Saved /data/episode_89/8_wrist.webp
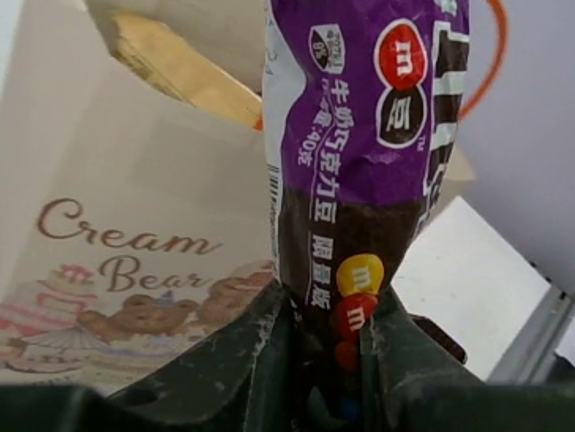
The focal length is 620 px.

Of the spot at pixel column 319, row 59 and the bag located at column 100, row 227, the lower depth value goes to the spot at pixel column 319, row 59.
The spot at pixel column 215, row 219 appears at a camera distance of 30.7 cm.
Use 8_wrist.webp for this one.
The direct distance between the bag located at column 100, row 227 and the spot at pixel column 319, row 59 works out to 22.2 cm.
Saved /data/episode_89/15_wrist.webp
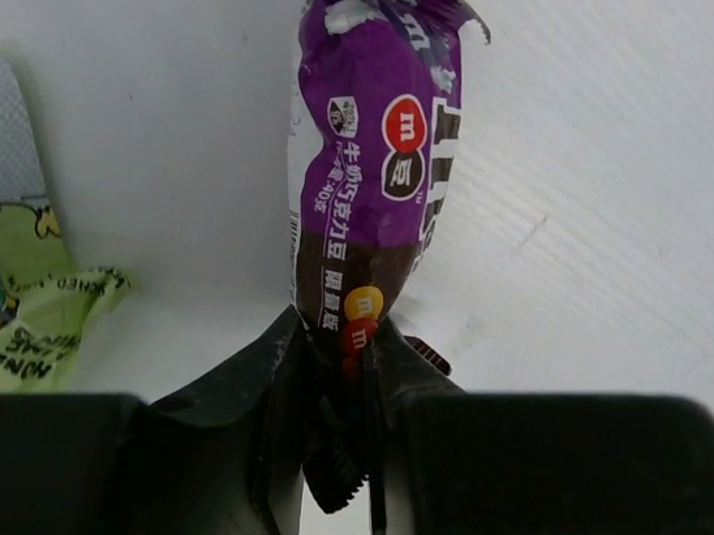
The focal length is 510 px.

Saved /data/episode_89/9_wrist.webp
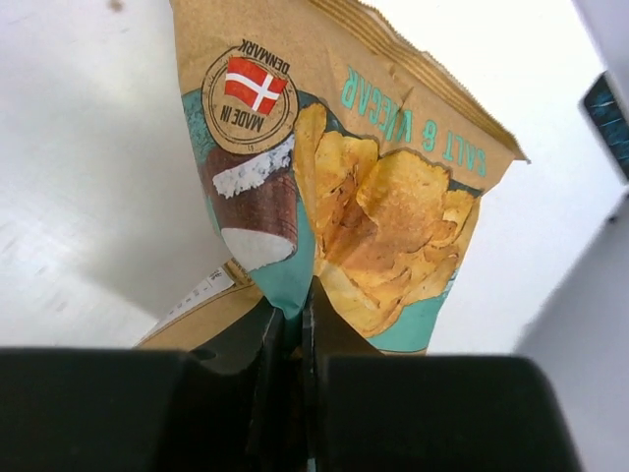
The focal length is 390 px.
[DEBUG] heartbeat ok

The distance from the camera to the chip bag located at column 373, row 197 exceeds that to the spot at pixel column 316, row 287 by 2.1 cm.
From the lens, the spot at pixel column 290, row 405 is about 9.5 cm away.
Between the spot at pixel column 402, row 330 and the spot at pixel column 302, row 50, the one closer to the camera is the spot at pixel column 302, row 50.
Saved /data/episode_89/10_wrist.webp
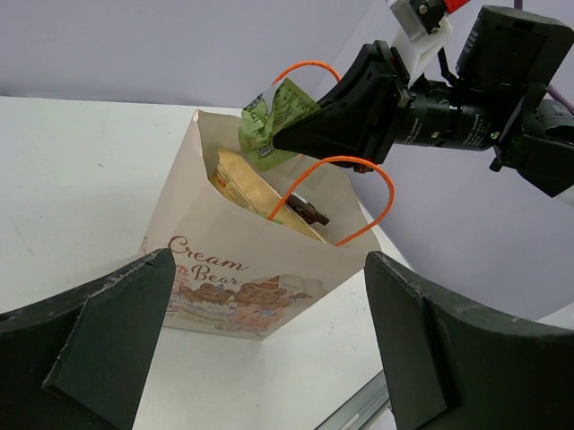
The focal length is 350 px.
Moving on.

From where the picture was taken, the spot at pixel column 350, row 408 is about 54.7 cm away.
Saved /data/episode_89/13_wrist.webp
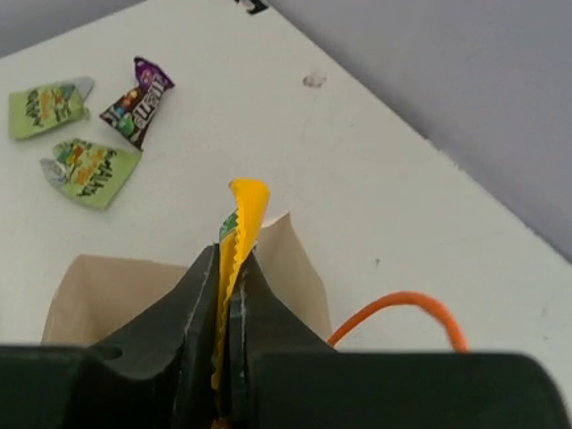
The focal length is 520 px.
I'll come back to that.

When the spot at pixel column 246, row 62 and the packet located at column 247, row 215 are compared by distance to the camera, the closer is the packet located at column 247, row 215.
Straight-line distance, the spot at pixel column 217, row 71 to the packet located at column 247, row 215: 58.2 cm.
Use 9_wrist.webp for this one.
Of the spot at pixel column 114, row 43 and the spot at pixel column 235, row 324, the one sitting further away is the spot at pixel column 114, row 43.
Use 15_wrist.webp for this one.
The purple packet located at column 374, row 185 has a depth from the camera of 9.8 cm.
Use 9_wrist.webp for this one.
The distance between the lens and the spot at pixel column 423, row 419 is 3.1 cm.
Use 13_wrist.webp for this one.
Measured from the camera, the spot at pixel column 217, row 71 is 67.7 cm away.
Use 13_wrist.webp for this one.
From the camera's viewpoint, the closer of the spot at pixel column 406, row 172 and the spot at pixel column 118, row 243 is the spot at pixel column 118, row 243.
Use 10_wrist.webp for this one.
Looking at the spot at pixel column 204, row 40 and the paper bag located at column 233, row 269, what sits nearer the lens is the paper bag located at column 233, row 269.
